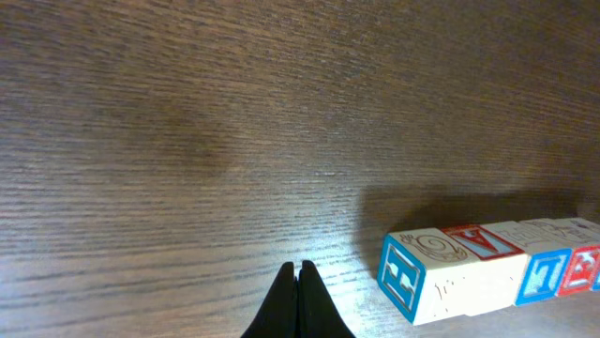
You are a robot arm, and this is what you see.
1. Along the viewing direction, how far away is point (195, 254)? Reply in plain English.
Roughly 4.8 in from the viewpoint.
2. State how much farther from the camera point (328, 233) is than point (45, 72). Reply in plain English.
I'd say 2.0 in.
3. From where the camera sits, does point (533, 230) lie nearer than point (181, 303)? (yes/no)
No
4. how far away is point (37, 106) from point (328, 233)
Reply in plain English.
The distance is about 4.5 in.
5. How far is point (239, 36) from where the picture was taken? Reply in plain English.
Roughly 4.1 in.
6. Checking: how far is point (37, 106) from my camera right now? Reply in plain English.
Its depth is about 3.6 in.
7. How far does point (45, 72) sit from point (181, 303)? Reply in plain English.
Just about 3.8 in.
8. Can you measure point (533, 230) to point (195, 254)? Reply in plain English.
The distance is about 7.0 in.
